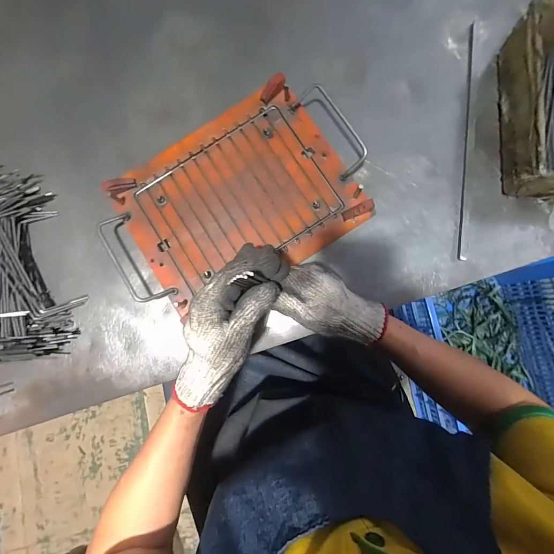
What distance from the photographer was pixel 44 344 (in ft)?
1.33

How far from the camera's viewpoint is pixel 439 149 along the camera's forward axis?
1.459 ft

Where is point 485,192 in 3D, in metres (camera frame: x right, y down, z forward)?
(0.292, -0.118, 0.427)

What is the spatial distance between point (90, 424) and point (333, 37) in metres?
1.35

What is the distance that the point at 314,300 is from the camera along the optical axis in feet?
1.04

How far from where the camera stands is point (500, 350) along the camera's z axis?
104.1 centimetres

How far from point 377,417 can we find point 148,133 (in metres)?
0.50

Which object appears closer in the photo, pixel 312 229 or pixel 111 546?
pixel 111 546

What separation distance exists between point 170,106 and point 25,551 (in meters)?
1.55

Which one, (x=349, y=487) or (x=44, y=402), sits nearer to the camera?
(x=349, y=487)

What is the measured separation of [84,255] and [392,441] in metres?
0.47

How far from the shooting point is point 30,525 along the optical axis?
1.08 m

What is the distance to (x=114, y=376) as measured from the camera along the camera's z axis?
0.43 m

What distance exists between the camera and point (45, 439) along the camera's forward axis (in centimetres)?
111.8

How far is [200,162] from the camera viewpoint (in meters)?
0.45

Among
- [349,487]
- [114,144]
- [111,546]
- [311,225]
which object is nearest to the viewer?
[349,487]

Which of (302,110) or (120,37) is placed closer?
(302,110)

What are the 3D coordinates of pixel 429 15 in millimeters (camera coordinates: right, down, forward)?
(235, -401, 469)

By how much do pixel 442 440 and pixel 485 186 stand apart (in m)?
0.35

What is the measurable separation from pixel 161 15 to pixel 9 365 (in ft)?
1.95

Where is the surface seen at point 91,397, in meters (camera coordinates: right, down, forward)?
(-0.262, 0.170, 0.432)

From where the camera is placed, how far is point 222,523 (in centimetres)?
25.6

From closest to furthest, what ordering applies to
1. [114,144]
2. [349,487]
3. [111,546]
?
[349,487], [111,546], [114,144]
